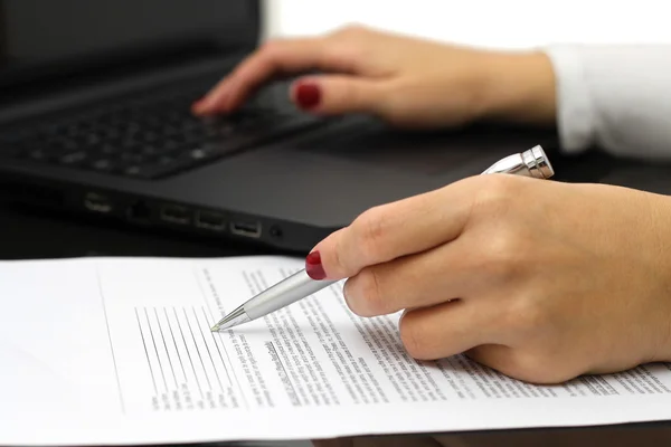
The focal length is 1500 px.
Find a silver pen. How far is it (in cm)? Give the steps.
Location: (309, 286)
Edges: (211, 330), (544, 152)
Size in pixels = √((544 - 211)² + (330 - 152)²) = 378 px
Physical size ≈ 13.0 cm
Distance from the camera = focal length × physical size / size in pixels = 1500 × 13.0 / 378 = 51.6 cm
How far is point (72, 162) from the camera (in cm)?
64.0
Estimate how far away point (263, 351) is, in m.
0.505
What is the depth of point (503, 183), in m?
0.495
